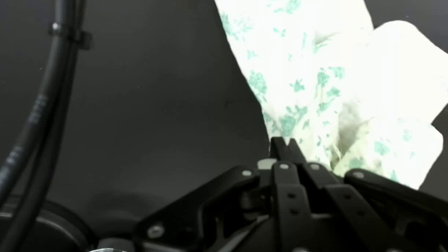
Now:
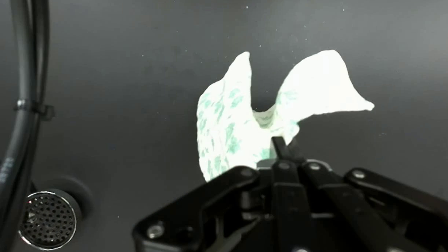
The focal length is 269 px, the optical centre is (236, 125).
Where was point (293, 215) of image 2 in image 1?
on the gripper
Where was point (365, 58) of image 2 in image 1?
out of view
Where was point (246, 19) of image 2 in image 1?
out of view
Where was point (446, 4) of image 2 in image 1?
out of view
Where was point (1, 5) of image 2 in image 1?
out of view
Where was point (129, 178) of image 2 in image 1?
hidden
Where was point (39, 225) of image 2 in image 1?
out of view
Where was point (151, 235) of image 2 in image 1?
on the gripper
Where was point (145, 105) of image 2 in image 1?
[250, 130]
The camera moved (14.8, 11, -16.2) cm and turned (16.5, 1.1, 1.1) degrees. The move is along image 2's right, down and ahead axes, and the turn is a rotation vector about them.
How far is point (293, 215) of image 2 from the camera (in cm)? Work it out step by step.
Match in image 1: it moves with the camera, so can't triangulate
Depth: about 8.7 cm
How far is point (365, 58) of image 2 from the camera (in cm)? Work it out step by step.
Match in image 1: out of view, so can't triangulate
Depth: about 41.5 cm
